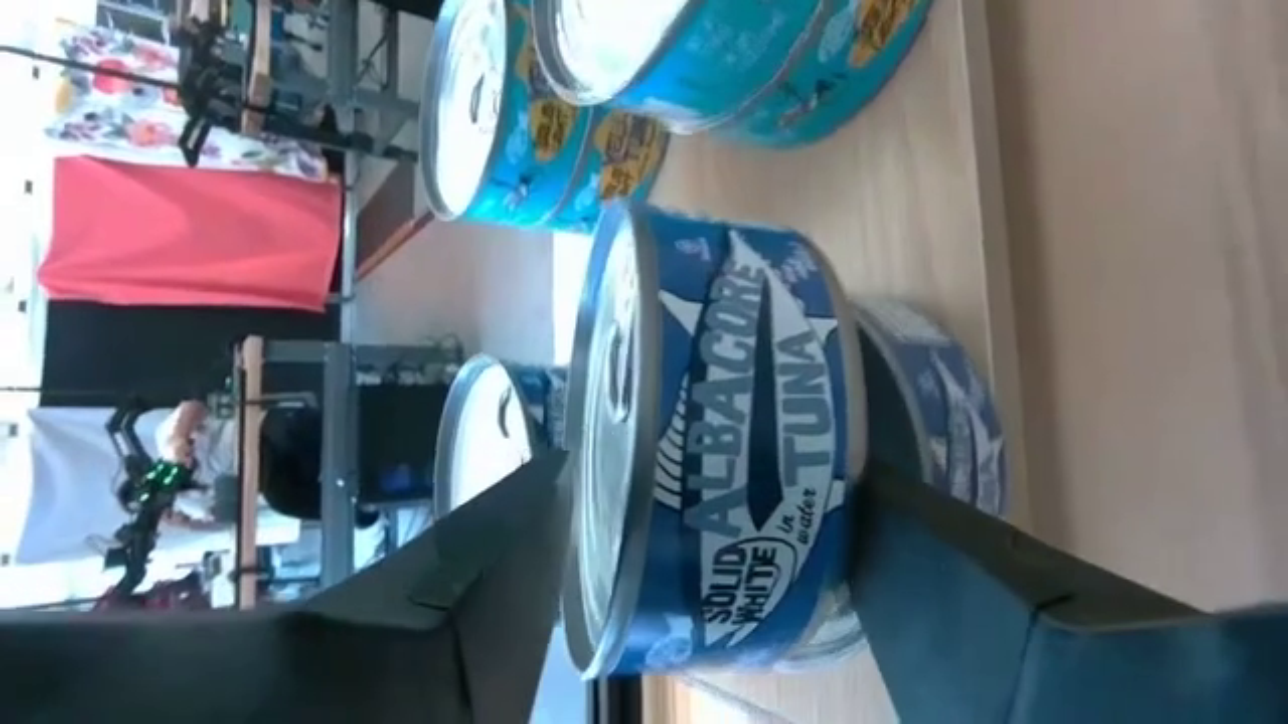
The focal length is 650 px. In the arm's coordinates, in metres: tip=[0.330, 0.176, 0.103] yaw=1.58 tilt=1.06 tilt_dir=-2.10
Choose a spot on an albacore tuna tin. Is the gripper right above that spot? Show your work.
Albacore tuna tin: at (709, 453)
Spot straight below the gripper: (708, 481)
Error right in the image: about 0.021 m
Error up in the image: about 0.005 m
Image right, in the arm's axes = (cos(yaw), sin(yaw)) = (cos(1.58), sin(1.58)) = (-0.009, 1.000)
Image up, in the arm's axes = (-sin(yaw), cos(yaw)) = (-1.000, -0.009)
Move = error right * image right + error up * image up = 0.021 * (-0.009, 1.000) + 0.005 * (-1.000, -0.009) = (-0.005, 0.021) m
Target = tip + move = (0.330, 0.176) + (-0.005, 0.021) = (0.325, 0.197) m
Length of the move = sqrt((-0.005)^2 + 0.021^2) = 0.022 m
Lined up (within 0.02 m)? 0.022 >= 0.02, so no
